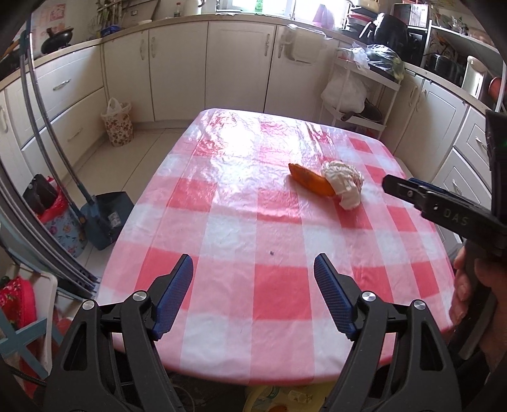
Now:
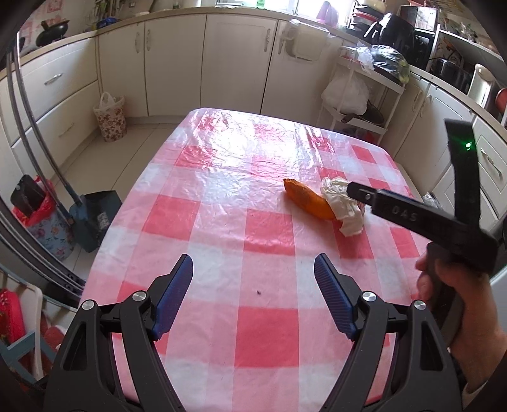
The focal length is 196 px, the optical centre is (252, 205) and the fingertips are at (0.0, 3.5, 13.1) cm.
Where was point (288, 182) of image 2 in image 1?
[292, 166]
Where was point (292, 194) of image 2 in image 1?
[297, 176]
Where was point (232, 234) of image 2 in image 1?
[246, 207]
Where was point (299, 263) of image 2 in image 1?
[305, 230]
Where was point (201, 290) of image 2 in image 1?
[221, 251]
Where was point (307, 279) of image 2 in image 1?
[313, 244]
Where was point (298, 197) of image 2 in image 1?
[301, 178]
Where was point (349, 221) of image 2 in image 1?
[347, 195]
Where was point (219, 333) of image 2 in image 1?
[238, 287]
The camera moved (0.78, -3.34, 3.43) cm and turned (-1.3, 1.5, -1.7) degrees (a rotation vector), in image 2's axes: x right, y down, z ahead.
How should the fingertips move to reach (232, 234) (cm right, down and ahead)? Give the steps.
In image 1: (246, 207)
Lens distortion: small
Without the rotation = (246, 207) rotated by (1.3, -1.5, 1.7) degrees = (241, 202)
Shift in y = 202 - 234 = -32 px
Pixels from centre = 202 - 205 = -3 px
Depth = (focal length · move down - pixels from centre · move ahead) / shift = (196 · (-3.34) - (-3) · 3.43) / (-32) = (-654.64 - (-10.29)) / (-32) = -644.35 / (-32) = 20.1 cm
Right of the camera = (x - centre x) · depth / focal length = (232 - 252) · 20.1 / 196 = -2.1 cm
Down from the camera = (y - centre y) · depth / focal length = (234 - 205) · 20.1 / 196 = 3.0 cm
From the fingertips = (right, down, depth) - fingertips = (-2.1, 3.0, 20.1) - (0.0, 3.5, 13.1) = (-2.1, -0.5, 7.0) cm
Between the fingers? no
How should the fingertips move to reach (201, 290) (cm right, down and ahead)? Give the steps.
In image 1: (221, 251)
Lens distortion: too large to triangulate
Depth by eye ≈ 15.5 cm
Right of the camera ≈ -4.5 cm
Down from the camera ≈ 7.4 cm
From the fingertips = (right, down, depth) - fingertips = (-4.5, 7.4, 15.5) - (0.0, 3.5, 13.1) = (-4.5, 3.9, 2.4) cm
Between the fingers? no
